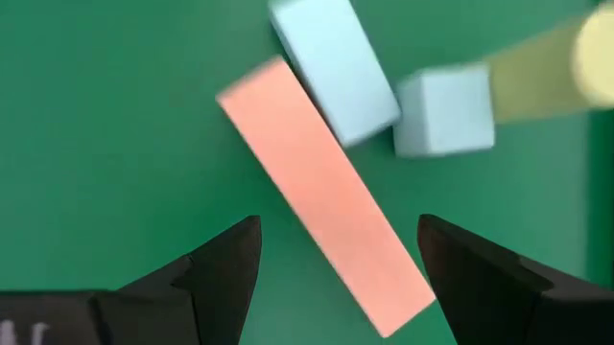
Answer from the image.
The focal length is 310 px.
How far sideways, vertically and forward or back is the pale mint block seen at column 444, row 127 from the tool tip (mm)? Count right and up and forward as positive.
[42, 30, 23]
How far sideways, vertically and forward or back is the yellow cylinder from the tool tip (mm)? Count right and up and forward as positive.
[67, 52, 7]
